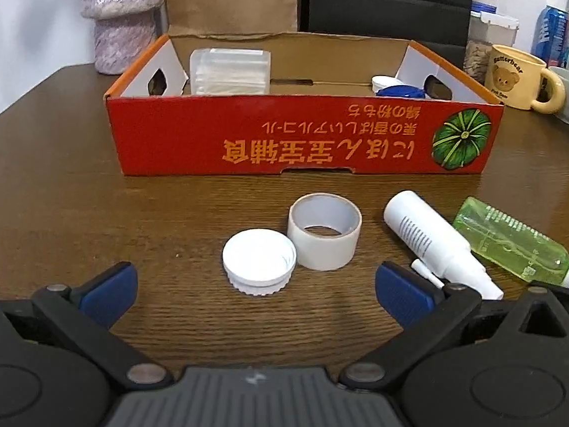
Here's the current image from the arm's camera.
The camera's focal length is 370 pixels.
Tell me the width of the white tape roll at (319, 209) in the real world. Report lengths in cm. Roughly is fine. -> approximately 4 cm
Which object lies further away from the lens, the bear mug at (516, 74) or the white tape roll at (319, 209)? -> the bear mug
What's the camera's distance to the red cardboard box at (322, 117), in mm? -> approximately 272 mm
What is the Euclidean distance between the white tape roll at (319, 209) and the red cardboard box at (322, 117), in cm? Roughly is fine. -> approximately 7 cm
